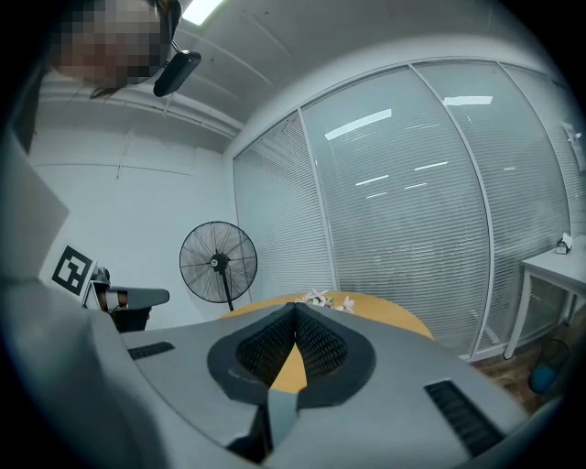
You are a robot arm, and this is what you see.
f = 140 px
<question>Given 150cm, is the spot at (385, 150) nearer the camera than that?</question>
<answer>yes</answer>
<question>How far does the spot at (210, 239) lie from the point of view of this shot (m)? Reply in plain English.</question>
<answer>The spot at (210, 239) sits 1.184m from the camera.</answer>
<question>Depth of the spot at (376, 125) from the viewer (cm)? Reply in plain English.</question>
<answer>From the lens, the spot at (376, 125) is about 73.6cm away.</answer>
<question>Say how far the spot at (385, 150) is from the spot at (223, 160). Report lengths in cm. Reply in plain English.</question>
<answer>The spot at (385, 150) and the spot at (223, 160) sit about 199.7cm from each other.</answer>
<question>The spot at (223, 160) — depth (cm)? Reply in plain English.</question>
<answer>The spot at (223, 160) is at a depth of 174.7cm.</answer>
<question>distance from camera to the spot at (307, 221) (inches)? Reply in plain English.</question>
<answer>The distance from the camera to the spot at (307, 221) is 42.6in.</answer>
